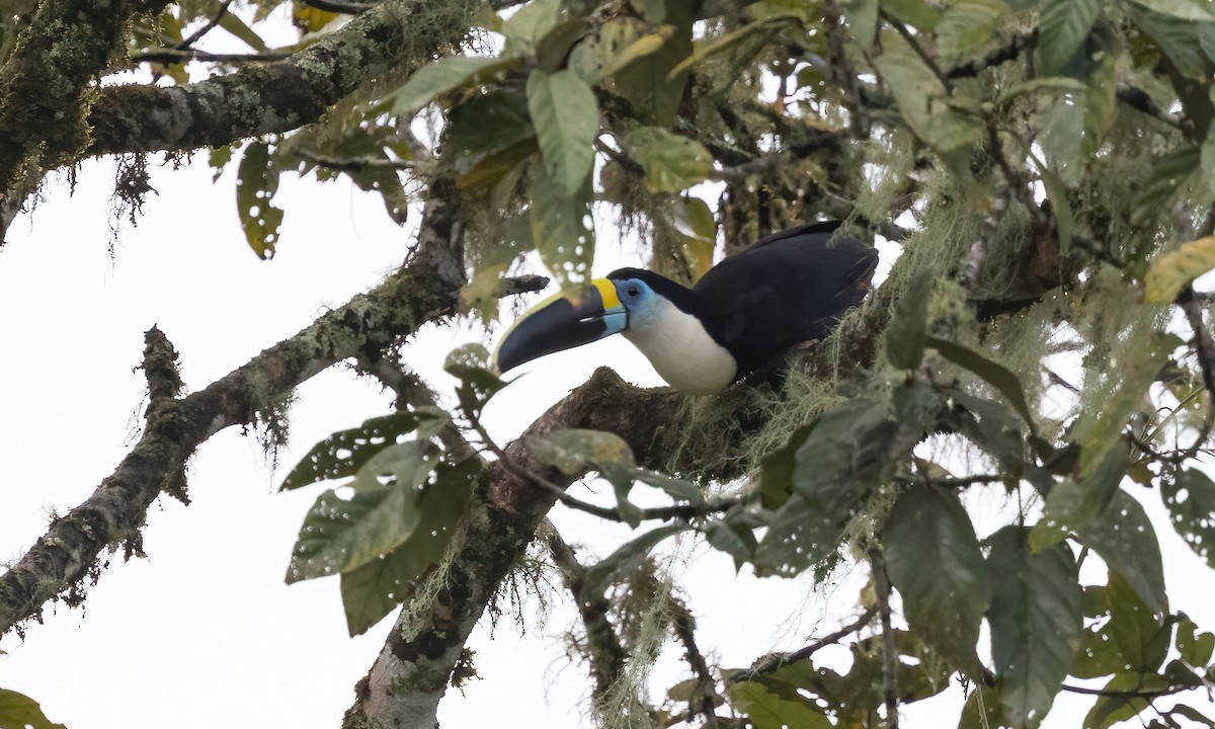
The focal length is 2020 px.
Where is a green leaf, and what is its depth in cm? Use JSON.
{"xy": [938, 572], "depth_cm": 226.2}
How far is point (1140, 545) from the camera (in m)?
2.297
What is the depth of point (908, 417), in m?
2.242
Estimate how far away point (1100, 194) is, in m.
2.716
